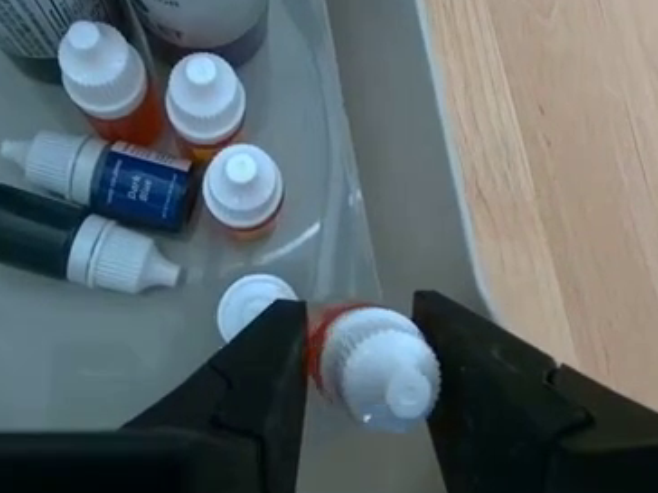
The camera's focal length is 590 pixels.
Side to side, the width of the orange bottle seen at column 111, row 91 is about 1.7 centimeters.
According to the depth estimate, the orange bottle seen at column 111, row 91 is 12.5 centimeters from the camera.
